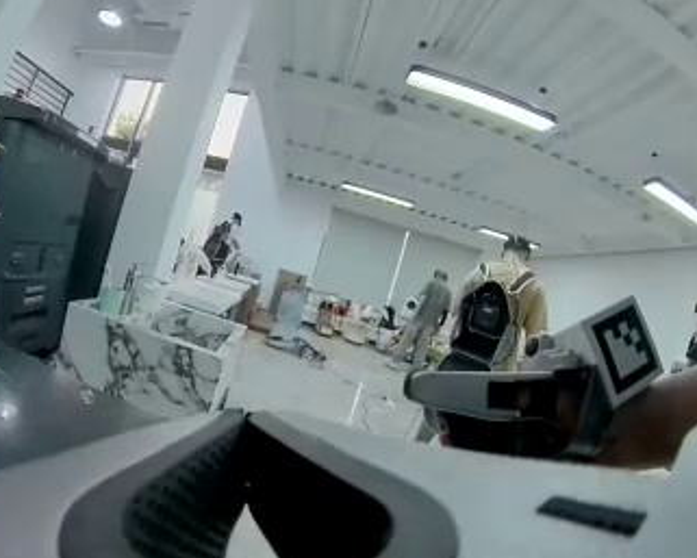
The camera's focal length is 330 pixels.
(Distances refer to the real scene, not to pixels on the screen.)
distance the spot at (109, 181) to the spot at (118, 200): 0.11 metres
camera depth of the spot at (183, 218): 1.30 metres
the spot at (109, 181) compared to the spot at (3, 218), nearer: the spot at (3, 218)
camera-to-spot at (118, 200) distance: 1.27 metres
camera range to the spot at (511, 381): 0.23 metres
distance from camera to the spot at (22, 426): 0.17 metres
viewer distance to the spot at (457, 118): 3.12 metres
